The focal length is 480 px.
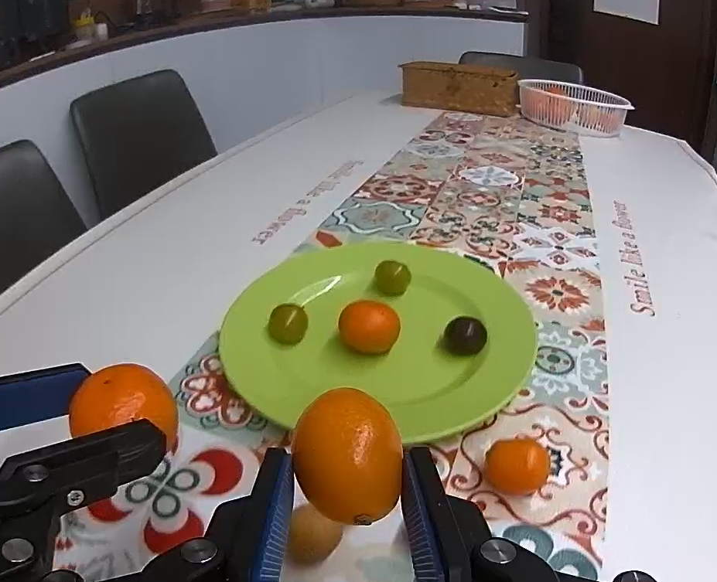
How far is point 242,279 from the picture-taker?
42.7cm

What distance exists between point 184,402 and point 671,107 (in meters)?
2.54

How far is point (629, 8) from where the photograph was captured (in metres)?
1.74

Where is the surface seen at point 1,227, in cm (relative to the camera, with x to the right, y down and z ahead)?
(-66.8, -13.6, 70.8)

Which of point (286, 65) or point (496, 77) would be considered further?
point (286, 65)

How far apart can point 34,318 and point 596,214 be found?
0.64m

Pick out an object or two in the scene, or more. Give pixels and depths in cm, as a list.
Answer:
- loose tangerine (517,464): 22.2 cm

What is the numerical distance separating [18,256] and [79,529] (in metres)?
0.74

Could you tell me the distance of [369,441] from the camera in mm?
110

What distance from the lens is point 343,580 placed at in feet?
0.64

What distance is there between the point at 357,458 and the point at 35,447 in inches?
10.95

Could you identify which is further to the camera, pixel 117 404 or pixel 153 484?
pixel 153 484

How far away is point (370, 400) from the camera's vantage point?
12.3 centimetres

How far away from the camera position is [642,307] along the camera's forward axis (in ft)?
1.22

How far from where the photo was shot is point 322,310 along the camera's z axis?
370 millimetres

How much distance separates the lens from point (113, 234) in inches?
21.22

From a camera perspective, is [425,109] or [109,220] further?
[425,109]

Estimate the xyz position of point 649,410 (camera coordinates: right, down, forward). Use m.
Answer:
(0.199, 0.077, 0.274)
